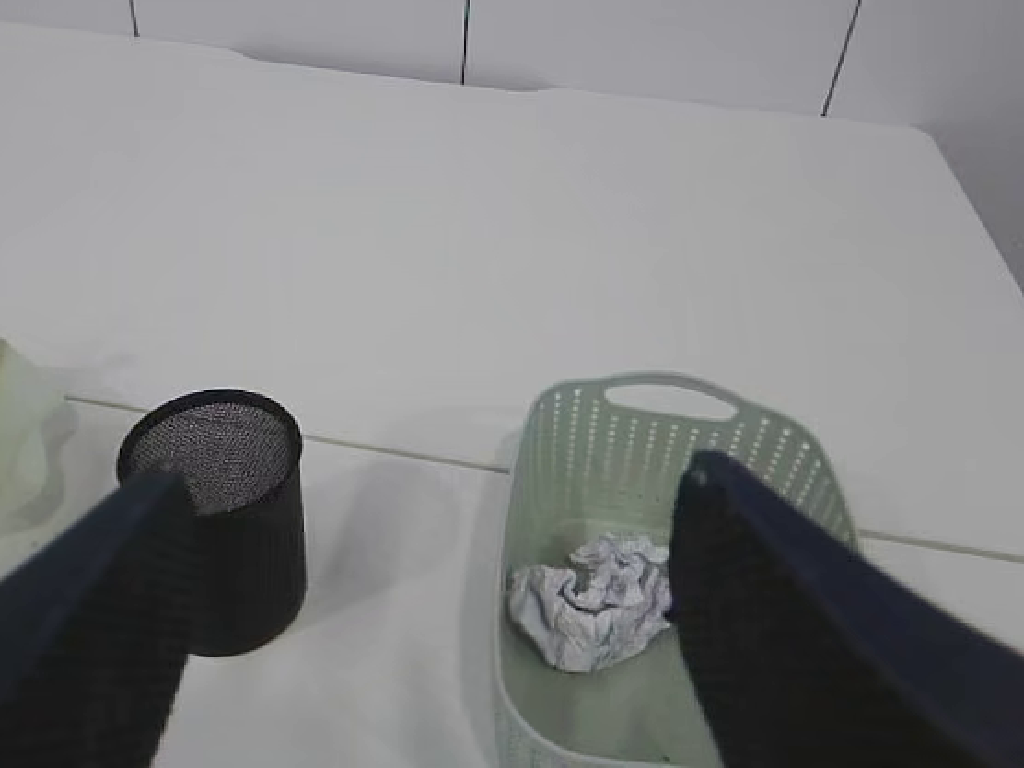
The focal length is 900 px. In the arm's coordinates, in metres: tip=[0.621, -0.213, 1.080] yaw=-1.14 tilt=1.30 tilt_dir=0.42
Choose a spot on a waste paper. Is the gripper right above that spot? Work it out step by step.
Waste paper: pixel (593, 603)
Spot straight below the gripper: below the image
Offset right in the image ≈ 0.093 m
Offset up in the image ≈ 0.155 m
Image right, in the arm's axes = (cos(yaw), sin(yaw)) = (cos(-1.14), sin(-1.14)) = (0.418, -0.909)
Image up, in the arm's axes = (-sin(yaw), cos(yaw)) = (0.909, 0.418)
Move = offset right · image right + offset up · image up = 0.093 · (0.418, -0.909) + 0.155 · (0.909, 0.418) = (0.180, -0.020) m
New position = tip + move = (0.621, -0.213) + (0.180, -0.020) = (0.801, -0.233) m
Length of the move = √(0.180² + (-0.020)²) = 0.181 m
Lined up (within 0.02 m)? 0.181 ≥ 0.02, so no
